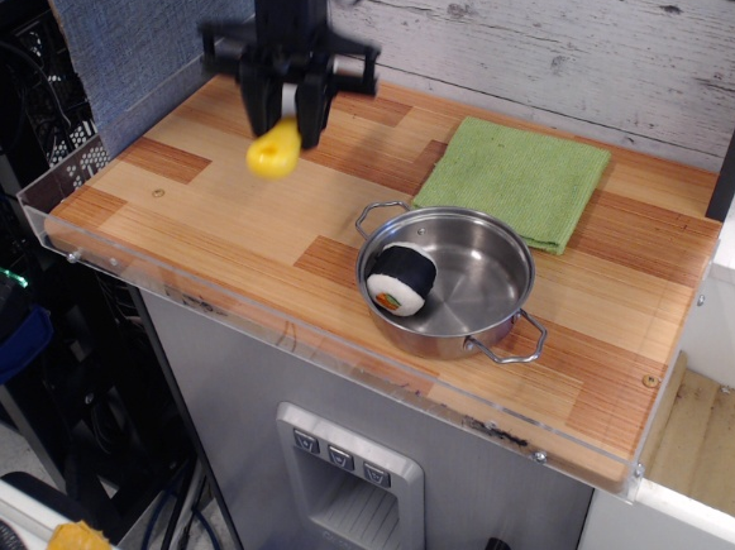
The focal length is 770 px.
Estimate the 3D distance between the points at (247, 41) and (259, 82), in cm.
2.4
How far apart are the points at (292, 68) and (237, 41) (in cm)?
3.4
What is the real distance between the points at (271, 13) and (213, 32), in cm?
4.1
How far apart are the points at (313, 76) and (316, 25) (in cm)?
3.0
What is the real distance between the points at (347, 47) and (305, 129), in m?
0.055
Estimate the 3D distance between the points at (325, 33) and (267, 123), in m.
0.064
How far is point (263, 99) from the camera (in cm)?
44.2
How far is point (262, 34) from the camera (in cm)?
41.6
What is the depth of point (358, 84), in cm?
43.3
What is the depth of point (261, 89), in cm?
43.5
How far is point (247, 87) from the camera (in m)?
0.436
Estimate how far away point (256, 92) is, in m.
0.437
